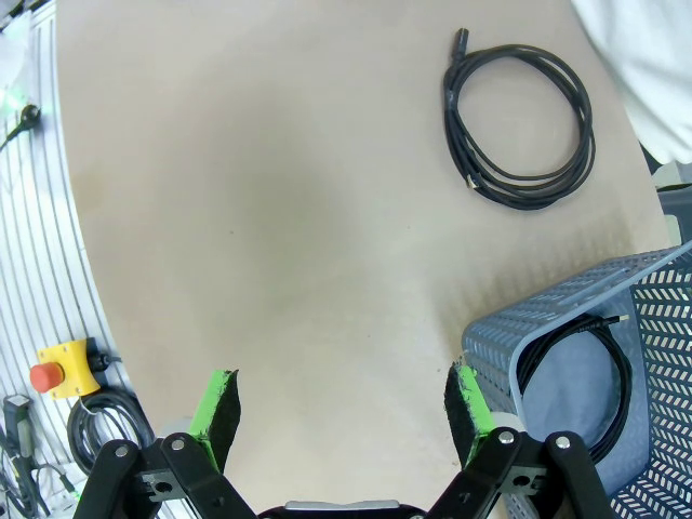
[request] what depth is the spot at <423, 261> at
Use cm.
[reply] About 33.6 centimetres
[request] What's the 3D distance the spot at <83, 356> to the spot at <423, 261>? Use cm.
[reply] About 44.6 centimetres
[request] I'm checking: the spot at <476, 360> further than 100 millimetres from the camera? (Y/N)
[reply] Y
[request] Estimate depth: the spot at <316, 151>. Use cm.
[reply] About 33.4 centimetres
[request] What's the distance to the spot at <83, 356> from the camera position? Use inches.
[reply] About 17.0 inches
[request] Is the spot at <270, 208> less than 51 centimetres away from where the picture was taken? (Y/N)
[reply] Y
